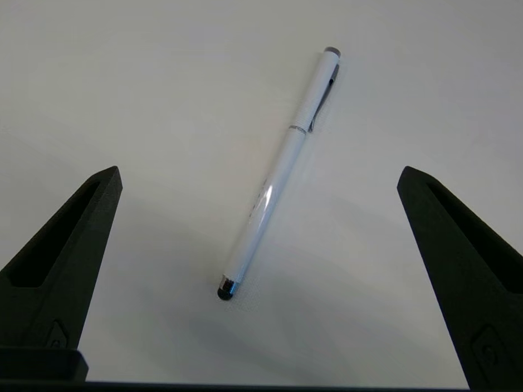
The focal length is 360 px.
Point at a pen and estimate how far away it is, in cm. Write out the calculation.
Pixel: (277, 169)
Opposite edges: (222, 299), (336, 49)
Size in pixels = √((336 - 222)² + (299 - 49)²) = 275 px
Actual size ≈ 15.4 cm
Distance from the camera = focal length × actual size / size in pixels = 360 × 15.4 / 275 = 20.2 cm
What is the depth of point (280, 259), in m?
0.189
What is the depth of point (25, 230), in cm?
20.7
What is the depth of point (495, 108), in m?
0.194
